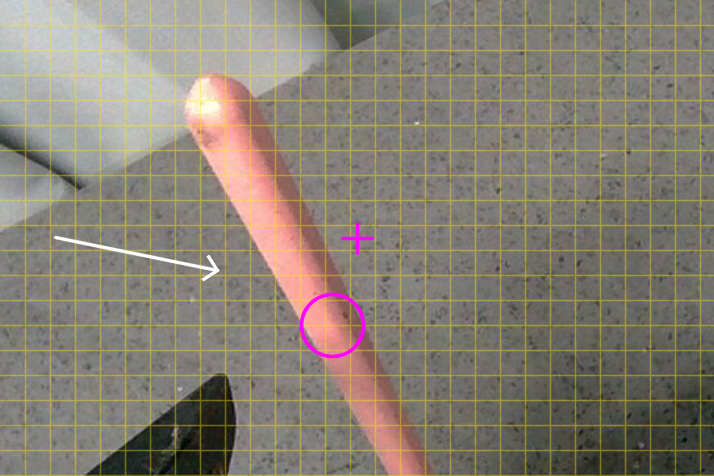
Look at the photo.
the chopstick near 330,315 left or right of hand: left
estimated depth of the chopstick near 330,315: 102 mm
